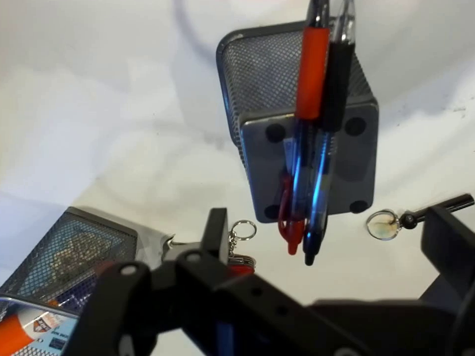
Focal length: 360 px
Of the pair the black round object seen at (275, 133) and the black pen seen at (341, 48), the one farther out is the black round object.
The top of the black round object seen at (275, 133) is 4 inches above the table.
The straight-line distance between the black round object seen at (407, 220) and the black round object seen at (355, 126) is 8 inches.
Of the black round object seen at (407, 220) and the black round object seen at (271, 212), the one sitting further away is the black round object seen at (407, 220).
